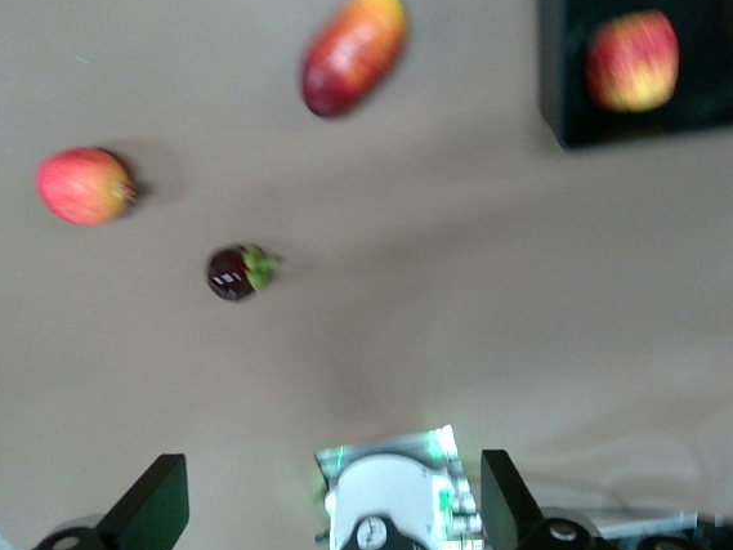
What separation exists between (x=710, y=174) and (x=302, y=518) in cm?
70.8

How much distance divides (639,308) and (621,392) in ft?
0.40

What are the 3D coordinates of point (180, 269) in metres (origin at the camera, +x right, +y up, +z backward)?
(-0.216, 0.006, -0.580)

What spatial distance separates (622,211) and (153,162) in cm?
49.4

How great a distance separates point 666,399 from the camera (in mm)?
626

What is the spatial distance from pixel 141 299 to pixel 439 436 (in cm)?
42.3

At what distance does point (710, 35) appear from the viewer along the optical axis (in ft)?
1.45

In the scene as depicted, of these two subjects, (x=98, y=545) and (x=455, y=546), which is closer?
(x=98, y=545)

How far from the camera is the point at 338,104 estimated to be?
44.2 cm

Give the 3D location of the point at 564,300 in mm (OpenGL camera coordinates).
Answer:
(228, -30, -571)

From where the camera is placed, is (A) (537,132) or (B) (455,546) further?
(B) (455,546)

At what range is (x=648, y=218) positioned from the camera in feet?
1.71

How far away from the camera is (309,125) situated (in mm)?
496

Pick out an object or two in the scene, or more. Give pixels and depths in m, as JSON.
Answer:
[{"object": "small dark mangosteen", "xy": [240, 272], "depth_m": 0.519}, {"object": "red-yellow mango", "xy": [353, 49], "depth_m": 0.413}, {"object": "pomegranate", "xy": [83, 187], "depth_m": 0.472}]

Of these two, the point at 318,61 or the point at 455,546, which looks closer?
the point at 318,61

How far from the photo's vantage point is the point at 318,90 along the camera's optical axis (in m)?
0.43

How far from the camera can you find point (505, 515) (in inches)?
4.76

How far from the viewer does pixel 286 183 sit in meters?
0.53
